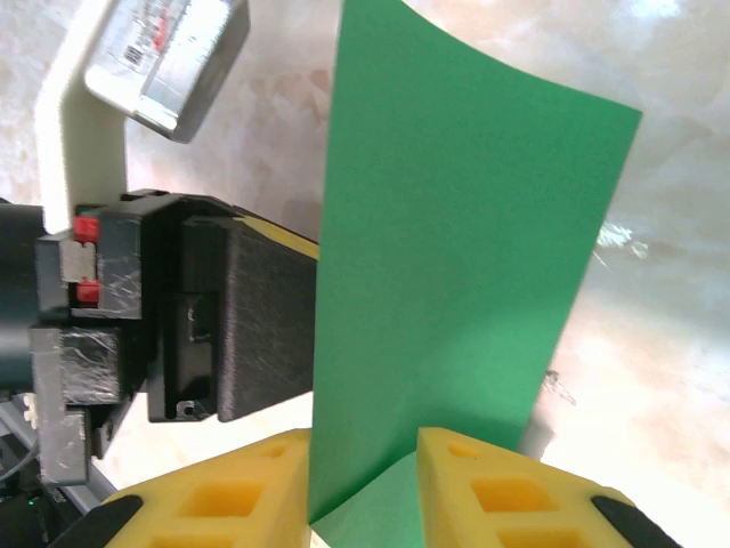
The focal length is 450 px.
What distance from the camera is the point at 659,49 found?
11.6 centimetres

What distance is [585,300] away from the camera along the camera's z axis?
132 mm

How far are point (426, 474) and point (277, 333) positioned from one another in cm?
6.1

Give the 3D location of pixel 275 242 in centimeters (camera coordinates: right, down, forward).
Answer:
(-2.5, -1.0, 12.4)

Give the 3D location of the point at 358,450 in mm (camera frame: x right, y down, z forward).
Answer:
(-1, 35, 93)

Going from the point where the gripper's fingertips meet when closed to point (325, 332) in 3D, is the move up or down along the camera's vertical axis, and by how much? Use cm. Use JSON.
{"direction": "up", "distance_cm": 2.5}

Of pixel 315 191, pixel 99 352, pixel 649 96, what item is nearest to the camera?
pixel 99 352

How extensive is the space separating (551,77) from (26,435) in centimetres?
49.2

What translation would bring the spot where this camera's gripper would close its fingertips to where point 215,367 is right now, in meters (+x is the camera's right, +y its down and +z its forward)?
(-0.044, -0.010, 0.036)

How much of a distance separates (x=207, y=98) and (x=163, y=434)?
0.223m

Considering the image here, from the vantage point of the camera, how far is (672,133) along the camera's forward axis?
11.6 centimetres

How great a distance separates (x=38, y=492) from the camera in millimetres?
353

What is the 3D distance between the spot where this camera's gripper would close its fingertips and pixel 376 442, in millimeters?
3

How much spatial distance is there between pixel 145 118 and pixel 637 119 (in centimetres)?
12.6

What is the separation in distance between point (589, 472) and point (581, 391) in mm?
25

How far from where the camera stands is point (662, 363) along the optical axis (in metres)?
0.122

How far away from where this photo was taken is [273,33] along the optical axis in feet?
0.624

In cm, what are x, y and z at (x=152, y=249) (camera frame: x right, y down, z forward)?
(-5.1, -0.7, 10.7)

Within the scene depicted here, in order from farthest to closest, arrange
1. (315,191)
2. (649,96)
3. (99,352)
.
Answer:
(315,191), (649,96), (99,352)

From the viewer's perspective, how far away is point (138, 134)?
253 mm

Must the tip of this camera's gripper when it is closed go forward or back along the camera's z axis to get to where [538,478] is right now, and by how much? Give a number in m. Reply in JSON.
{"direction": "back", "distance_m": 0.025}

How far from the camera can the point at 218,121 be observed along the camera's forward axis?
8.45 inches

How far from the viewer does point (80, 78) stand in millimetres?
105

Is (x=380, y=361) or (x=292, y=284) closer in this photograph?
(x=380, y=361)

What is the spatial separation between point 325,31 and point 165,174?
121mm

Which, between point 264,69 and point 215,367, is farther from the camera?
point 264,69

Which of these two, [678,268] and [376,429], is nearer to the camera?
[376,429]
